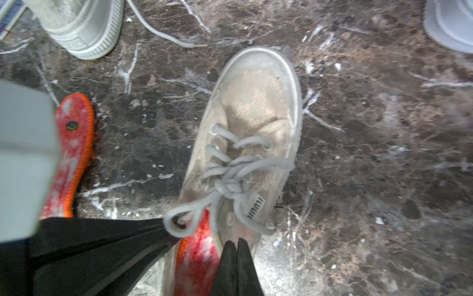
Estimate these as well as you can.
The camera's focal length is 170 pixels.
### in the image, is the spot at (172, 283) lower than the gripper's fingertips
Yes.

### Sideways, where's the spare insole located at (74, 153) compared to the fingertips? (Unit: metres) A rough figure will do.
Approximately 0.21 m left.

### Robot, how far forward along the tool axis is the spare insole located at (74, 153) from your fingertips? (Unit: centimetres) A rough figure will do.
12 cm.

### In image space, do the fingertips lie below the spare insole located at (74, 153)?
Yes.

